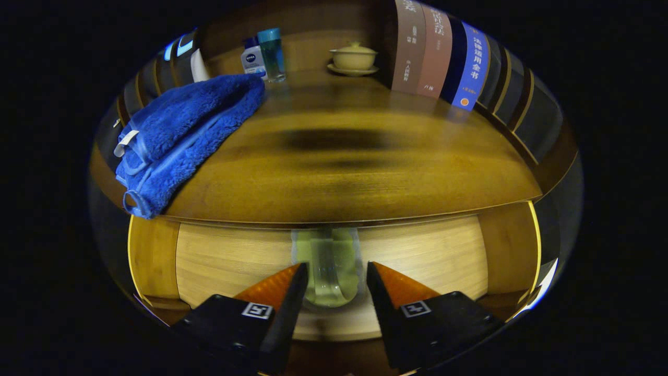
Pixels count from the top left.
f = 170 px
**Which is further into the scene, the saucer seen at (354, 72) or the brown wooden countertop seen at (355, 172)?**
The saucer

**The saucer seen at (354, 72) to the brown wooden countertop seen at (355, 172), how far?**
8.8 inches

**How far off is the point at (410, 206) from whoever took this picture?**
3.5 inches

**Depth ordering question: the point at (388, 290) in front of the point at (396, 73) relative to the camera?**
Yes

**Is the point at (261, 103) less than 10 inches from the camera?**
Yes

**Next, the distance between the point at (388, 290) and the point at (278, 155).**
4.8 inches

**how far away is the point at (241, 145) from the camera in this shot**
4.7 inches

